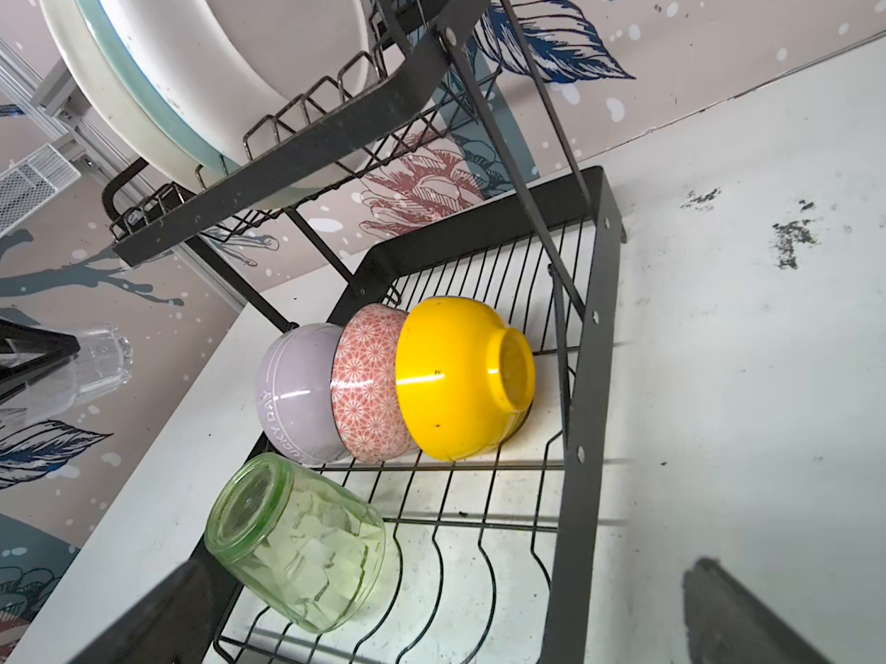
Input: How far to the left or right of where the gripper is pointing is the pink-patterned bowl located at <367, 413>?
A) 2.0 inches to the left
B) 2.0 inches to the right
Output: A
Input: How far to the left or right of where the gripper is pointing is the lilac bowl located at <296, 365>?
A) 4.5 inches to the right
B) 4.5 inches to the left
Output: B
Input: How far to the left or right of where the gripper is pointing is the dish rack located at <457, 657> in inches?
Output: 0.3 inches to the right.
Input: How far to the left or right of where the gripper is pointing is the yellow bowl located at <466, 359> in inches?
Output: 0.6 inches to the right.
Input: With 10 inches more along my pointing direction, would I still be short of the yellow bowl located at <466, 359>?
A) Yes
B) No
Output: B
Input: Along the approach direction, how far must the gripper still advance to reach the lilac bowl located at <296, 365>?
A) 31.5 inches
B) 10.0 inches
C) 17.8 inches
Output: B
Input: How much reach is still needed along the approach axis to get level with the dish rack?
A) 3.9 inches
B) 2.2 inches
Output: A
Input: The pink-patterned bowl located at <367, 413>: still ahead of the fingertips after they advance 13 inches in the direction they face?
A) No
B) Yes
Output: A
